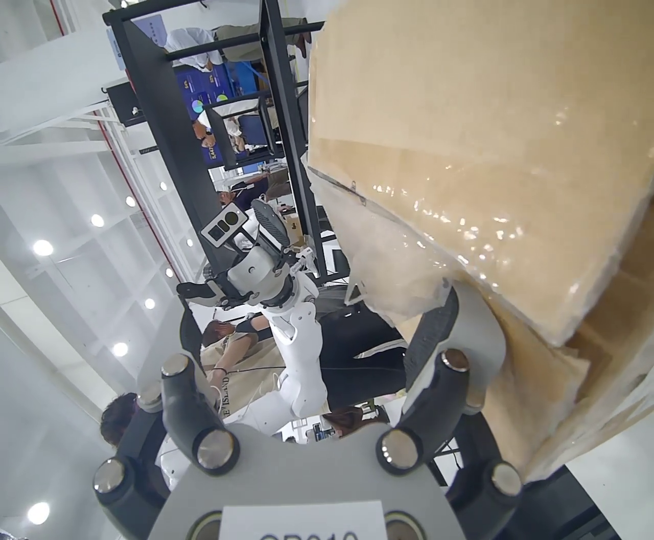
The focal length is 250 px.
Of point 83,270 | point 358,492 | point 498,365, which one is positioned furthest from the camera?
point 83,270

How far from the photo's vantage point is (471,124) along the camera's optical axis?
7.6 centimetres

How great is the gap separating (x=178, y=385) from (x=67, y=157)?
212.55 inches

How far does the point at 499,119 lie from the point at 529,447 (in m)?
0.115

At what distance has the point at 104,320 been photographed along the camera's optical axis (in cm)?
353.7

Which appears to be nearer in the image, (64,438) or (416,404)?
(416,404)

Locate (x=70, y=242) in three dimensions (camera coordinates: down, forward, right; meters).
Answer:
(-0.461, 3.285, -3.505)

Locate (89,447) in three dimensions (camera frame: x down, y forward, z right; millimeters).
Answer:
(2083, 2786, -2775)

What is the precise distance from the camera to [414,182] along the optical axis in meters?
0.106

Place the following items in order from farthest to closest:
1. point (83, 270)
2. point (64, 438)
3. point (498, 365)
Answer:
1. point (83, 270)
2. point (64, 438)
3. point (498, 365)

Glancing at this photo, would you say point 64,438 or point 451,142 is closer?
point 451,142

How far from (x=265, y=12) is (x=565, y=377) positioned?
825 mm

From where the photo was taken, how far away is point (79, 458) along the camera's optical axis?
2.629 m

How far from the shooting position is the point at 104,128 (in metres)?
3.961

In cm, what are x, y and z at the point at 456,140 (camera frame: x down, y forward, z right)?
(-4.7, 8.3, 4.9)

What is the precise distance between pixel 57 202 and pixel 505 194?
16.274 ft

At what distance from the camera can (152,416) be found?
7.2cm

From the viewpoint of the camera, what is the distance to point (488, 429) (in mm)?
72

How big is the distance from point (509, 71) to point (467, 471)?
4.38 inches

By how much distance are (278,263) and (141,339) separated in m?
4.976

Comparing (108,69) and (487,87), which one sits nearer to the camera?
(487,87)

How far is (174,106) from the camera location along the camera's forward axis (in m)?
0.664

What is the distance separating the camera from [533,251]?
0.196 feet
